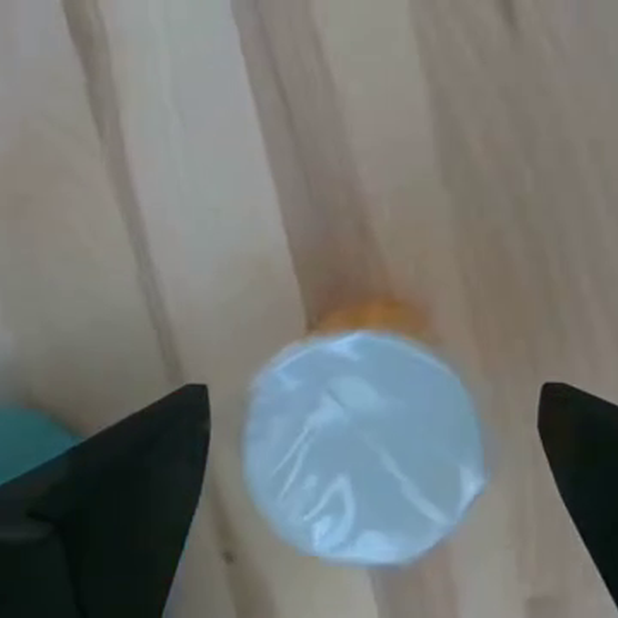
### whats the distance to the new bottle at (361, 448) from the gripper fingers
0.5 inches

